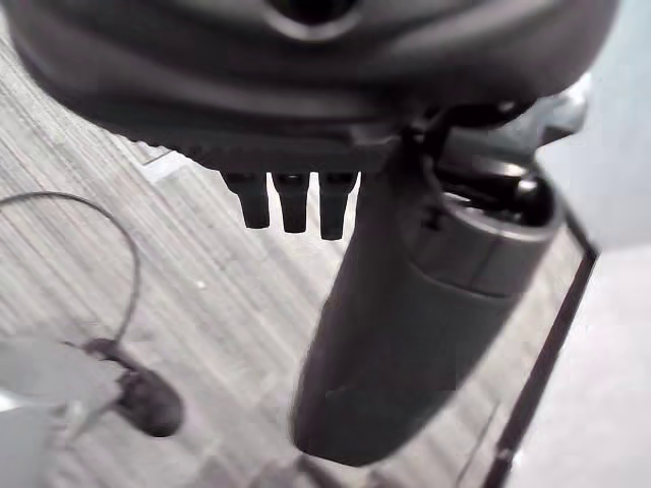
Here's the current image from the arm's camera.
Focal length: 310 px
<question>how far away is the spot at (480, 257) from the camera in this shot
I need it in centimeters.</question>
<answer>8.3 cm</answer>
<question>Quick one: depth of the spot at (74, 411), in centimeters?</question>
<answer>21.3 cm</answer>
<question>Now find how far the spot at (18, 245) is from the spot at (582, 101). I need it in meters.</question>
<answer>0.697 m</answer>
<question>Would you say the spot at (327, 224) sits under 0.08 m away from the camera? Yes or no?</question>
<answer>no</answer>
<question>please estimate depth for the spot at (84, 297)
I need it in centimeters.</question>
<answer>51.4 cm</answer>
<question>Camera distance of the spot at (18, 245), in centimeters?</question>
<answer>48.7 cm</answer>
